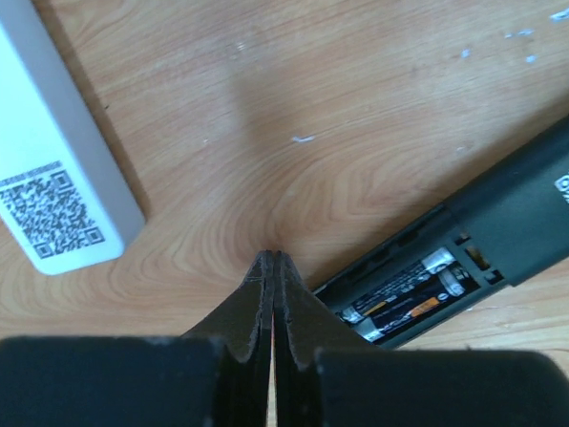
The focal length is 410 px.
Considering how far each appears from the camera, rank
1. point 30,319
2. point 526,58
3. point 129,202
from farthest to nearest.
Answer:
point 30,319, point 129,202, point 526,58

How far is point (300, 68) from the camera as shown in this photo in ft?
0.40

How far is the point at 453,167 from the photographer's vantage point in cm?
13.1

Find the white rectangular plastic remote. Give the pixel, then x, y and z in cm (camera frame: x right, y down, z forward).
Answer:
[9, 113], at (-7.7, -2.8, 11.3)

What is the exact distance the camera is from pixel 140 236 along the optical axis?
0.15m

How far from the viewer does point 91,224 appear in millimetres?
127

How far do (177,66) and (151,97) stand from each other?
0.01 metres

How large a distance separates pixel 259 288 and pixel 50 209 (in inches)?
2.82

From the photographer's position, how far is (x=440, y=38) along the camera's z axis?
0.12m

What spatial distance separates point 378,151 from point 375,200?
0.66 inches

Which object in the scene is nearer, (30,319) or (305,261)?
(305,261)

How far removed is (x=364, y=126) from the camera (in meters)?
0.13

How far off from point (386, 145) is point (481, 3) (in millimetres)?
45

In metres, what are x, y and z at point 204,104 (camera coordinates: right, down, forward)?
(-0.025, -0.034, 0.129)

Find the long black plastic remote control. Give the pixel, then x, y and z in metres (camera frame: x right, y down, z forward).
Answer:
[553, 198], at (0.077, -0.004, 0.119)

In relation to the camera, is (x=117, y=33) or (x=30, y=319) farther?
(x=30, y=319)

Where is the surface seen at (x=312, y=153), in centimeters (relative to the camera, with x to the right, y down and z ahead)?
(0.9, -1.9, 13.3)

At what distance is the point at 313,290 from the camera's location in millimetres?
151

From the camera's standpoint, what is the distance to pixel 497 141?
12.7 cm
